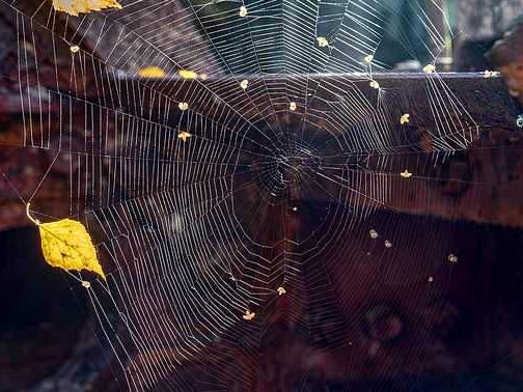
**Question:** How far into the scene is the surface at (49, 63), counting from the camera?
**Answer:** 36.3 cm

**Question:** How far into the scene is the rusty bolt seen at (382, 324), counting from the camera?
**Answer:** 39.8 cm

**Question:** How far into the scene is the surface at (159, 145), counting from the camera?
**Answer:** 38.9 cm

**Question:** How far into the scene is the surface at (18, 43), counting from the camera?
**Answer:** 35.6 cm

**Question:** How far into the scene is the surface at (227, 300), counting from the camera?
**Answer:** 42.1 cm

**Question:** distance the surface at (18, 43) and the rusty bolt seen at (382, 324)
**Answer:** 29.1 cm

